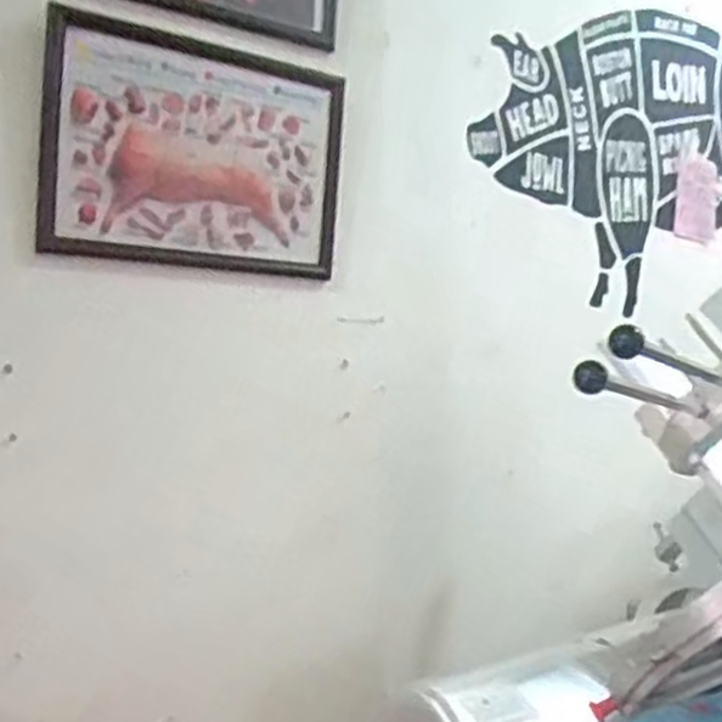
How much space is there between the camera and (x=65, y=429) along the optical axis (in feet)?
2.91

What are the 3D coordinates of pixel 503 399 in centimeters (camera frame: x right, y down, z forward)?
(22.7, 6.1, 139.5)

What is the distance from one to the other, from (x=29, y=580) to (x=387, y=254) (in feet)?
1.90

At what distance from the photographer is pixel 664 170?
1.55 metres

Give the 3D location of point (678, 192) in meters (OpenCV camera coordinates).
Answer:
(0.567, -0.300, 1.582)

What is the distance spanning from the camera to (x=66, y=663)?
896 millimetres

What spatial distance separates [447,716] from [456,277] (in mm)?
644

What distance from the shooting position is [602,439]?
1.42 m

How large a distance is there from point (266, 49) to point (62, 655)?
68.7 centimetres

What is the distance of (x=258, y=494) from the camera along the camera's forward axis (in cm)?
102.9

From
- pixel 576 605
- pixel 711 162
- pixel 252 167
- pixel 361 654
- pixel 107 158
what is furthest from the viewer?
pixel 711 162

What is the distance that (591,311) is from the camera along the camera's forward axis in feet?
4.82

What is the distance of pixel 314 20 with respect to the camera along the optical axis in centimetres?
101.6

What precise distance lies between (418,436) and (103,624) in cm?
45.9

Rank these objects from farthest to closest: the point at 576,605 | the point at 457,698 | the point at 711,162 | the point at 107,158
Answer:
the point at 711,162, the point at 576,605, the point at 107,158, the point at 457,698

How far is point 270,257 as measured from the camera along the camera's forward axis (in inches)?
39.49

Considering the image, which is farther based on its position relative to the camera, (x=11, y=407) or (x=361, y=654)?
(x=361, y=654)

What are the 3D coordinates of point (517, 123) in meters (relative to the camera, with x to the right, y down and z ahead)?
(0.238, -0.362, 1.347)

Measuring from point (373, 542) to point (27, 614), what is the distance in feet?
1.44

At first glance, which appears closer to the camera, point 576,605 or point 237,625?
point 237,625

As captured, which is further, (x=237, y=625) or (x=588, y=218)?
(x=588, y=218)

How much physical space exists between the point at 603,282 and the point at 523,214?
0.714 ft

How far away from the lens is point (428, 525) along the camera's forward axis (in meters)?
1.17
